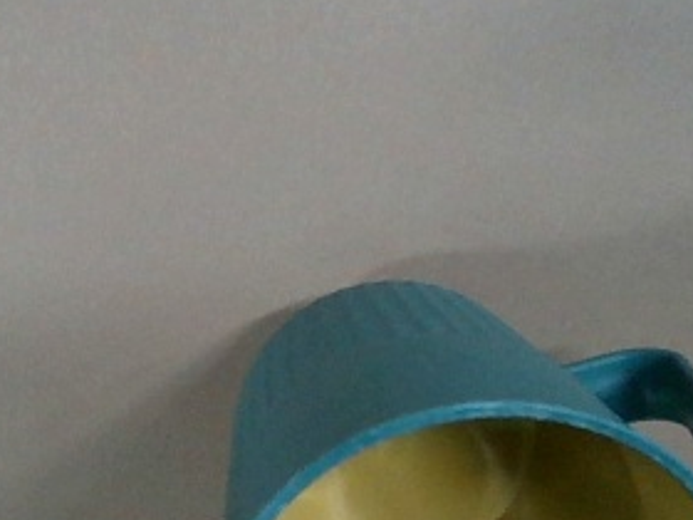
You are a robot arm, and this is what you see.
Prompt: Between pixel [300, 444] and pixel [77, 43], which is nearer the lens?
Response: Pixel [300, 444].

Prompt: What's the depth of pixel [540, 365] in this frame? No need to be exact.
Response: About 7 inches.

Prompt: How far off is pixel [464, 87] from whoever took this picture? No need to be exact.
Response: About 10 inches.

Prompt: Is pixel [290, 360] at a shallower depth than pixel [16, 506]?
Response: Yes.

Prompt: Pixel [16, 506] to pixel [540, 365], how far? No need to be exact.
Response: About 6 inches.

